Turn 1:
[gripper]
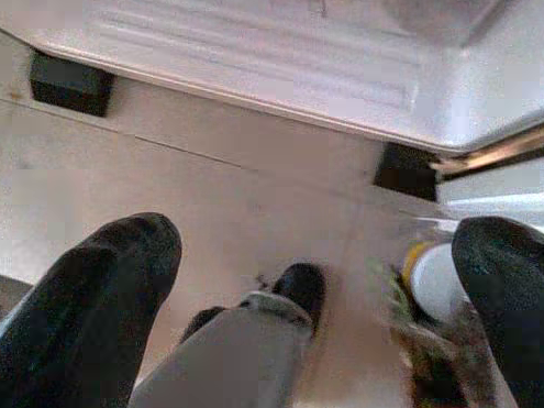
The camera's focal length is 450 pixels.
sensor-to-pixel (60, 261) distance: 74 mm
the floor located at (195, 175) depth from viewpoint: 668 mm
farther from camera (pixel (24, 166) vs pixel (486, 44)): pixel (24, 166)
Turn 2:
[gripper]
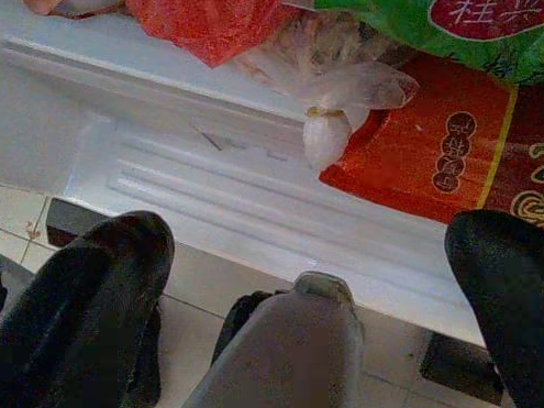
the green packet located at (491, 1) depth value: 120 mm
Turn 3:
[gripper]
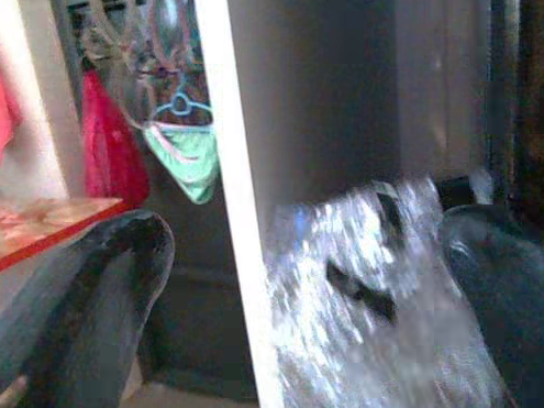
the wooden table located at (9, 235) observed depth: 784 mm
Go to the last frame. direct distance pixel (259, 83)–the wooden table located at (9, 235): 703 mm
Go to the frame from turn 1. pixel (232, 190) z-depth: 662 mm
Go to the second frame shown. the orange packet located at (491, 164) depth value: 174 mm
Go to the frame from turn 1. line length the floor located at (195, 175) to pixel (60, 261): 601 mm
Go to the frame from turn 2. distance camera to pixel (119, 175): 521 mm
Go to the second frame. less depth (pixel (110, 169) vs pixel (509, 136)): pixel (509, 136)
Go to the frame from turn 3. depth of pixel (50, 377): 59 mm
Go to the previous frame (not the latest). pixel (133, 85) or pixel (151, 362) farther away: pixel (151, 362)
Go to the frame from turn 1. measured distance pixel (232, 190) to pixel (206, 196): 40 mm
